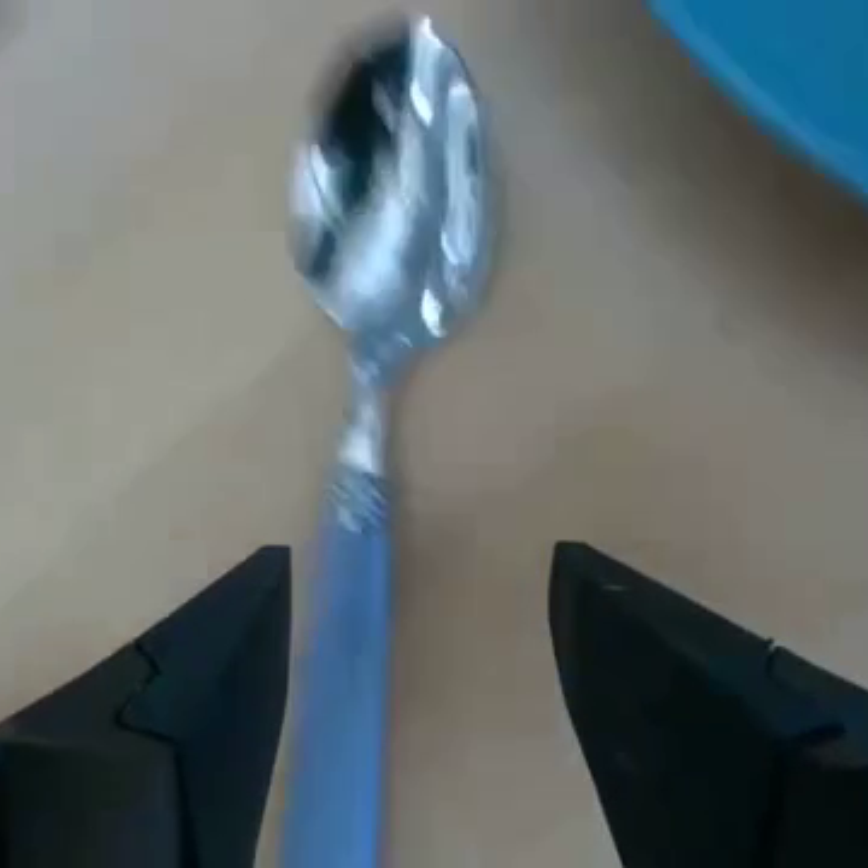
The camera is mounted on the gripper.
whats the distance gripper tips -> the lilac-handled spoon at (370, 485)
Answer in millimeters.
33
